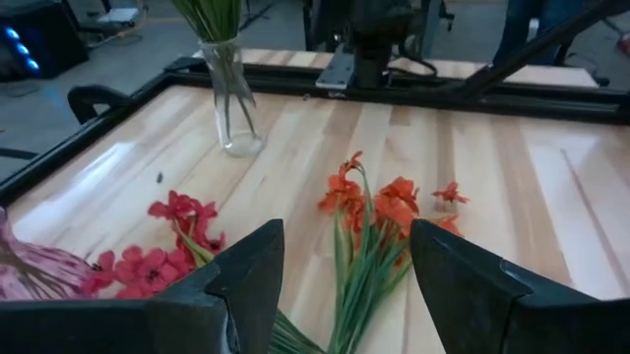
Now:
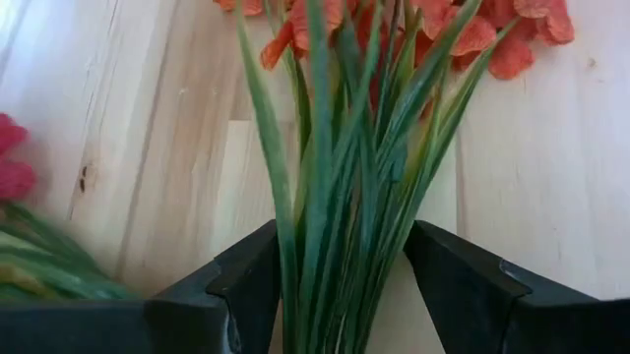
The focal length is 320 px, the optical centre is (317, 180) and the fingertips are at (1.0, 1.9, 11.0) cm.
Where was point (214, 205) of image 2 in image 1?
[299, 288]
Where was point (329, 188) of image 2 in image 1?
[359, 276]
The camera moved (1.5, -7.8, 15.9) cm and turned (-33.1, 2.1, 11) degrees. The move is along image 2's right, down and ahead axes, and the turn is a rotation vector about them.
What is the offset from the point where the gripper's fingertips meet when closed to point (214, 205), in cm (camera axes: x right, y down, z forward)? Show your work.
Same point in image 1: (299, 288)
Lens distortion: small
With the camera's turn undone = (299, 288) rotated by (33.1, -2.1, -11) degrees = (290, 101)
Disparity in y = 101 − 205 = -104 px
Pixels from centre = 101 − 180 = -79 px
Depth = (focal length × move down − pixels from centre × move ahead) ÷ disparity = (320 × (-7.8) − (-79) × 15.9) ÷ (-104) = (-2496 − (-1256.1)) ÷ (-104) = -1239.9 ÷ (-104) = 11.9 cm
Right of the camera = (x − centre x) × depth ÷ focal length = (214 − 317) × 11.9 ÷ 320 = -3.8 cm
Down from the camera = (y − centre y) × depth ÷ focal length = (205 − 180) × 11.9 ÷ 320 = 0.9 cm
From the fingertips = (right, down, depth) − fingertips = (-3.8, 0.9, 11.9) − (1.0, 1.9, 11.0) = (-4.8, -1.0, 0.9) cm
Between the fingers? maybe
